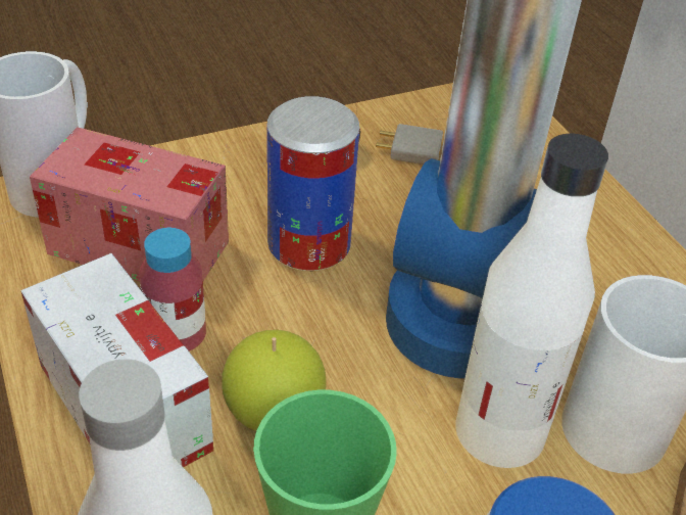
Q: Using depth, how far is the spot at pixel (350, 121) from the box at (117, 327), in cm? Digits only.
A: 22
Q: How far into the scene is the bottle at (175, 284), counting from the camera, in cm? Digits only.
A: 62
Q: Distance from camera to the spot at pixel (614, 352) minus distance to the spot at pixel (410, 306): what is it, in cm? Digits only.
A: -11
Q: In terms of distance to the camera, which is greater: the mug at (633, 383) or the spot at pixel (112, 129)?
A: spot at pixel (112, 129)
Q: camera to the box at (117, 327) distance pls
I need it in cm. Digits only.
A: 57
